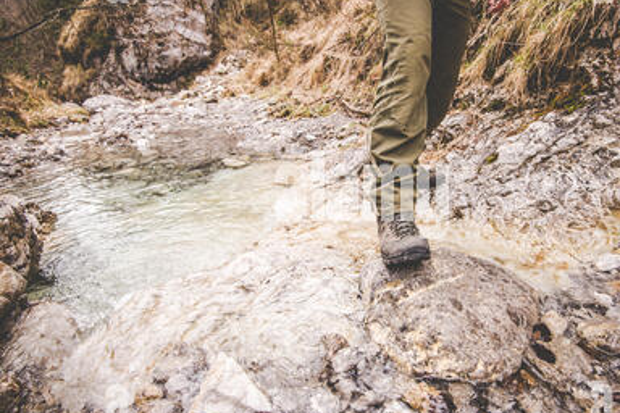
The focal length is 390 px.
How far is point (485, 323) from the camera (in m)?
1.052
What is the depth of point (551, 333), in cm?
105.4
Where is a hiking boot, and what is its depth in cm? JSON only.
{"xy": [401, 242], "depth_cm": 120.3}
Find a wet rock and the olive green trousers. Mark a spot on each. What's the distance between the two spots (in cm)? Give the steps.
Wet rock: at (451, 317), depth ≈ 107.0 cm
Olive green trousers: at (412, 73), depth ≈ 117.4 cm
Offset in the image plane ≈ 70.7 cm
Depth offset = 117.4 − 107.0 = 10.4 cm
Distance = √(offset in the image plane² + depth offset²) = √(70.7² + 10.4²) = 71.5 cm
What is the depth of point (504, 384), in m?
0.935
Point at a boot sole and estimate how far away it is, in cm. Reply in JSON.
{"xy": [407, 258], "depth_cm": 119.1}
